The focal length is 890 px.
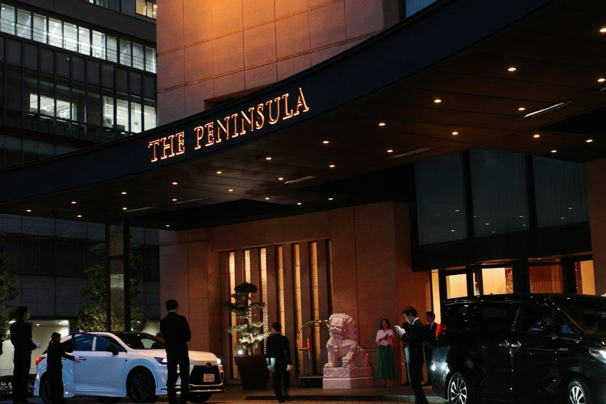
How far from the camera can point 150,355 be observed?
18503 millimetres

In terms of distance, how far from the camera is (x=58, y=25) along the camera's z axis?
50.0 metres

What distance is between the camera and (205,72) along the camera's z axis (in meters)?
28.5

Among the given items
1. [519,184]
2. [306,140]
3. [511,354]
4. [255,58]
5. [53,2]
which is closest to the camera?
[511,354]

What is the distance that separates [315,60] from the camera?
25.3 m

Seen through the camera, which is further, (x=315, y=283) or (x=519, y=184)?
(x=315, y=283)

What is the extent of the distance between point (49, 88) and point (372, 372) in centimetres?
3081

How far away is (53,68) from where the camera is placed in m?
49.0

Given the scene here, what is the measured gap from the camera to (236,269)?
30019 mm

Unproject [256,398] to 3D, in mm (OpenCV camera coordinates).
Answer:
(-1170, 4998, 22573)

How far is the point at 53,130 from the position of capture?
48.6 meters

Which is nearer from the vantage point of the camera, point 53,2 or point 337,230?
point 337,230

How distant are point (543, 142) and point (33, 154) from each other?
114ft

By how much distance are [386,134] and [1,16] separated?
35575 mm

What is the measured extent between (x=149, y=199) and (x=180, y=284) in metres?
6.51

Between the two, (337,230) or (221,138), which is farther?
(337,230)

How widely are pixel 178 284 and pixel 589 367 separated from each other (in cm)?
2018

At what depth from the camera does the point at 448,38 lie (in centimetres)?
1307

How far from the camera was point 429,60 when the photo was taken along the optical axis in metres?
13.5

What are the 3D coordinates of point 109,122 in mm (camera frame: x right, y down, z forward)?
(-11353, -4684, 52032)

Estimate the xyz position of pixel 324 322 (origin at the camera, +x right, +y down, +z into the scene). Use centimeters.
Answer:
(64, 364, 2679)

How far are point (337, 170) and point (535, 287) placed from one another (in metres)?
6.09

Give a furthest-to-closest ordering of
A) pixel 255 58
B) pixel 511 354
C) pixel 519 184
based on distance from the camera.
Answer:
1. pixel 255 58
2. pixel 519 184
3. pixel 511 354
